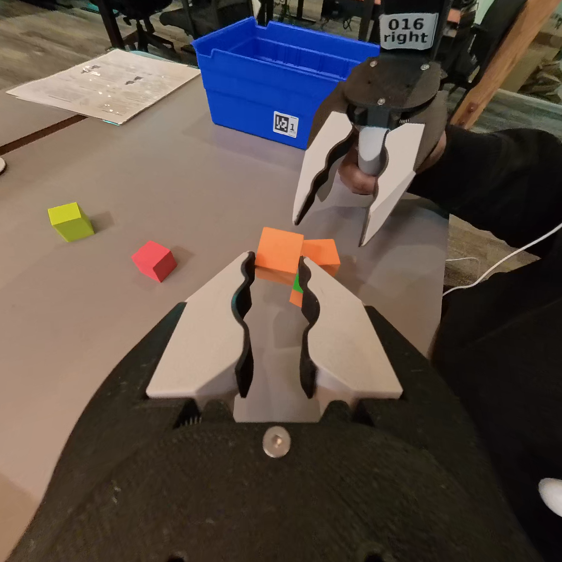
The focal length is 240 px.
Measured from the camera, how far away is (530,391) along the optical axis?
0.14 m

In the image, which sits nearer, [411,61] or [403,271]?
[411,61]

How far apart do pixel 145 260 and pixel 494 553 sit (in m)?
0.25

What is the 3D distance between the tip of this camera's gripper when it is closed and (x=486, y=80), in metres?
2.83

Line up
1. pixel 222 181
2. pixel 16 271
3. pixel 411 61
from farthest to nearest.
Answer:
1. pixel 222 181
2. pixel 16 271
3. pixel 411 61

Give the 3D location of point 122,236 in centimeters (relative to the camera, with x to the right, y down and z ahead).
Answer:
(-17.7, -4.9, 26.2)

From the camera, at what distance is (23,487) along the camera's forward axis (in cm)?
14.8

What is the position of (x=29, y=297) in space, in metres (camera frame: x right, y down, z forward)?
(-0.229, 0.015, 0.214)

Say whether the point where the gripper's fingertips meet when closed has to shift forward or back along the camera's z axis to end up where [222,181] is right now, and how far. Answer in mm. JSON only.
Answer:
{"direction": "forward", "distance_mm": 180}

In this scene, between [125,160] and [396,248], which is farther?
[125,160]

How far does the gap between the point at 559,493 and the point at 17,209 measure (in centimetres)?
48.8

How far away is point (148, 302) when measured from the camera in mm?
224

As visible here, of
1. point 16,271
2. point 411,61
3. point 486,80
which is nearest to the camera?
point 411,61

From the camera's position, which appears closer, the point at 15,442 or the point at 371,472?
the point at 371,472

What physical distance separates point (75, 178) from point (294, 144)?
1.038 ft

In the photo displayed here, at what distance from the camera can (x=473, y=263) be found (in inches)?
51.07

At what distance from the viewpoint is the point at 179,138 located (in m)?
0.38

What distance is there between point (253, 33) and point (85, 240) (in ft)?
1.60

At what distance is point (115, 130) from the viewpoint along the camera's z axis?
0.38 meters

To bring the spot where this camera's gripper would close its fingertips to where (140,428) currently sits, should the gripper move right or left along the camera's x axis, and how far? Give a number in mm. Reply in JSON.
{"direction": "left", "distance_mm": 33}

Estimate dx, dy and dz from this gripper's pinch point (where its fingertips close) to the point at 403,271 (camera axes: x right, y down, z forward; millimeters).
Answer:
(143, 3, 124)

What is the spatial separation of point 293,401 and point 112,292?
19.5 centimetres

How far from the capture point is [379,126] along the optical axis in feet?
0.67

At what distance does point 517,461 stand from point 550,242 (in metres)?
0.28

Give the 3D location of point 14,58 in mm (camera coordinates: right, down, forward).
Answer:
(-2283, -1905, 2018)

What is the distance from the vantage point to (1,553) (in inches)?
5.23

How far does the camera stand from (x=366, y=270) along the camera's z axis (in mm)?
272
